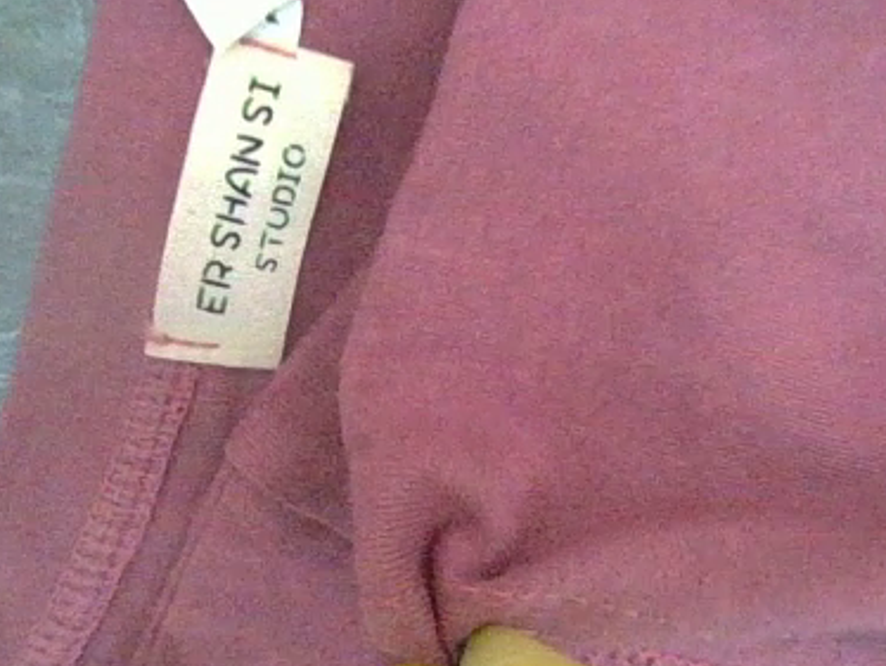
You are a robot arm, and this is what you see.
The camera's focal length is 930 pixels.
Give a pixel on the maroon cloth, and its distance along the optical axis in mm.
(761, 129), 110 mm
